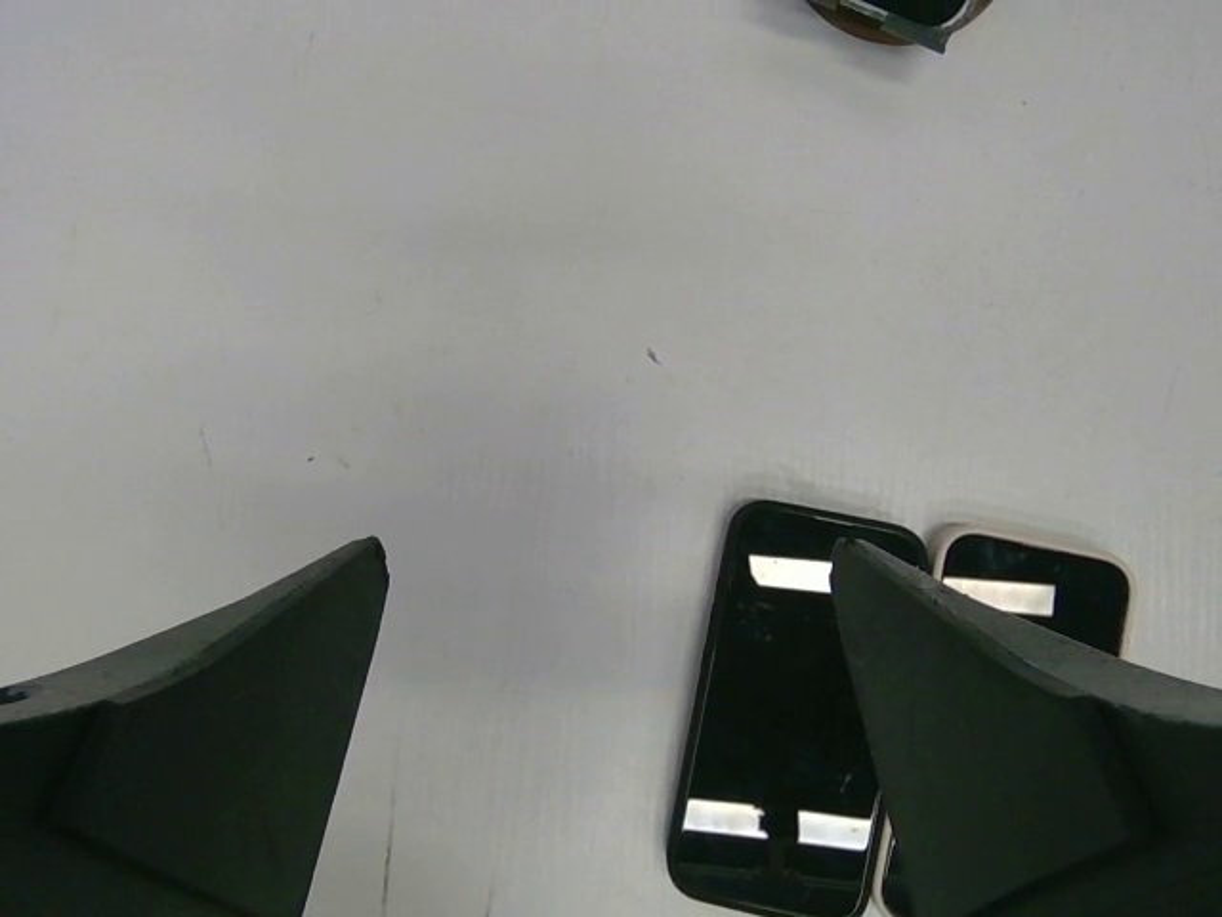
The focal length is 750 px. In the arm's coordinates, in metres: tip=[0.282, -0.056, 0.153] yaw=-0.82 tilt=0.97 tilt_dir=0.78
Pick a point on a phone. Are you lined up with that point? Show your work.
Phone: pixel (774, 820)
Going straight down, the gripper lands at: (624, 543)
Gap right in the picture ≈ 0.056 m
Gap up in the picture ≈ -0.101 m
Picture right, in the arm's axes = (cos(yaw), sin(yaw)) = (cos(-0.82), sin(-0.82)) = (0.682, -0.731)
Picture up, in the arm's axes = (-sin(yaw), cos(yaw)) = (0.731, 0.682)
Move = gap right · picture right + gap up · picture up = 0.056 · (0.682, -0.731) + (-0.101) · (0.731, 0.682) = (-0.036, -0.110) m
Target = tip + move = (0.282, -0.056) + (-0.036, -0.110) = (0.246, -0.166) m
Distance to move = √((-0.036)² + (-0.110)²) = 0.116 m
Lined up (within 0.02 m)? 0.116 ≥ 0.02, so no
